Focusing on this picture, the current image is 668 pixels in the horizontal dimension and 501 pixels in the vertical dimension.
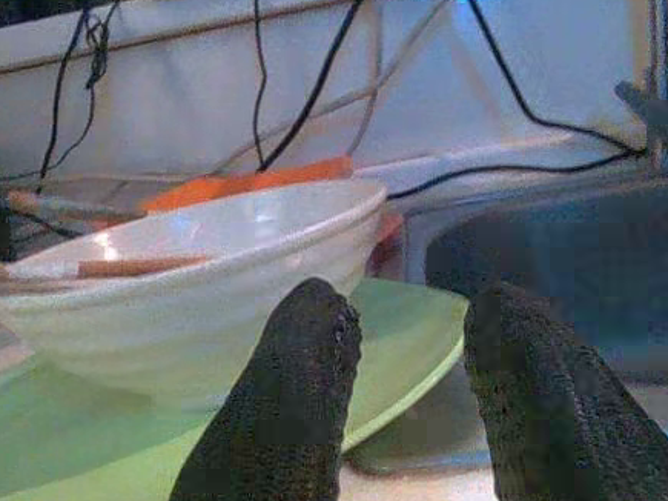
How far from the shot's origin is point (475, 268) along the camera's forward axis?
0.512m

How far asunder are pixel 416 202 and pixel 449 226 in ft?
0.285

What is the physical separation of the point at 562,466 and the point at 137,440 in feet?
0.588

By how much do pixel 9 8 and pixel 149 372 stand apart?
644 mm

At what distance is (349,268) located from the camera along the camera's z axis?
23.9 centimetres

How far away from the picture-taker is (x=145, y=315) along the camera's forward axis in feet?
0.628

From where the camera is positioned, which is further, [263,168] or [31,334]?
[263,168]

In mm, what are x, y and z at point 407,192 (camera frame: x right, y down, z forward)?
(73, -58, 622)

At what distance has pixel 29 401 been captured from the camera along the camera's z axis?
10.35 inches

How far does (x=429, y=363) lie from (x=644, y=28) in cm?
49.9

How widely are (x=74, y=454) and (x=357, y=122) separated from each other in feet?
1.513

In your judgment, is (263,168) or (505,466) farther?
(263,168)

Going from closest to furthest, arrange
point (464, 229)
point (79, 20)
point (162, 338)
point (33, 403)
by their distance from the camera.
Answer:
point (162, 338), point (33, 403), point (464, 229), point (79, 20)

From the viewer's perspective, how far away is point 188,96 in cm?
63.3

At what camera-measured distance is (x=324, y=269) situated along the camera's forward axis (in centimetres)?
22.0

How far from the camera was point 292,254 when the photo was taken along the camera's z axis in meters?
0.203

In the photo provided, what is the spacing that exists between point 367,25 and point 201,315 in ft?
1.477

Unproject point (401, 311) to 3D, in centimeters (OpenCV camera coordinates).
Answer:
(2.8, 2.5, 25.8)

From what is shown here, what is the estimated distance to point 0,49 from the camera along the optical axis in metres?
0.649

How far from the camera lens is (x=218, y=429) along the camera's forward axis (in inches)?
2.68

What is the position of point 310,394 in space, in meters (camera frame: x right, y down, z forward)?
(-0.003, 0.017, 0.071)

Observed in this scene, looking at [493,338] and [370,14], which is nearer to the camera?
[493,338]

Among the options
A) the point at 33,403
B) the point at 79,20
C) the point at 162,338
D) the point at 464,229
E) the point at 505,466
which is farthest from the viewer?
the point at 79,20
